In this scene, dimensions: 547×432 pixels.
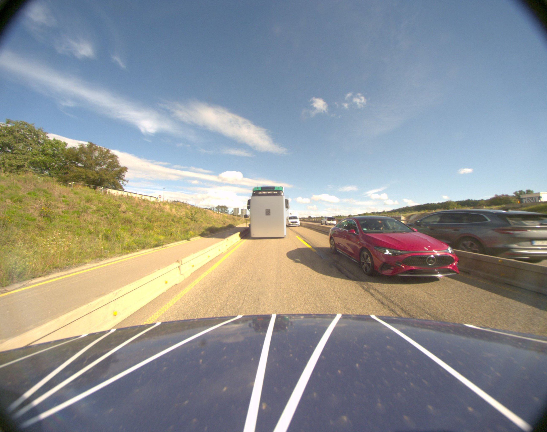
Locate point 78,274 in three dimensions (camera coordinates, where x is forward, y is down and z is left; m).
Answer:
(5.96, 1.75, 6.09)

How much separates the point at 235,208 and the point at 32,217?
35322 mm

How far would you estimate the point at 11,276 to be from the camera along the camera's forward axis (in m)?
4.48

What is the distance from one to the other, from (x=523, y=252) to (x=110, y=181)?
175ft

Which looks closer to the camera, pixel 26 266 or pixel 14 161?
pixel 26 266

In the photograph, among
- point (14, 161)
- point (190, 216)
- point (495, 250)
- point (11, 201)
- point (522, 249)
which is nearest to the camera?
point (522, 249)

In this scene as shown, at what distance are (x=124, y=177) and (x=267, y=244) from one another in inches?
1942

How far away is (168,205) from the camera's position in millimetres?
26524

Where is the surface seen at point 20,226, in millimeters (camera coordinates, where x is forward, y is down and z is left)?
(8448, 364, 11149)

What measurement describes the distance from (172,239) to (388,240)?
11.8 meters

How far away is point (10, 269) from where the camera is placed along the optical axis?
14.8 feet

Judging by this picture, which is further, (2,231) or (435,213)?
(435,213)

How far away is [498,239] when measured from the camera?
4.89 m

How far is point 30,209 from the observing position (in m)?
9.87

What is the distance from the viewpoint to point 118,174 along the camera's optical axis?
4201cm

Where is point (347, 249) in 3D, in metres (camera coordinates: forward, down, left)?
(6.02, 0.99, -2.28)

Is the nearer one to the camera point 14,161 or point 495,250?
point 495,250

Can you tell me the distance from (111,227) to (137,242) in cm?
298

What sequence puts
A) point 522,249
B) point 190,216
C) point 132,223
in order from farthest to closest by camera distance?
point 190,216 > point 132,223 > point 522,249

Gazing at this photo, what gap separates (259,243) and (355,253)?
757 centimetres

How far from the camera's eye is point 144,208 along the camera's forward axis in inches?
769

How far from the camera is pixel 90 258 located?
6.99 m

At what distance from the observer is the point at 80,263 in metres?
6.48
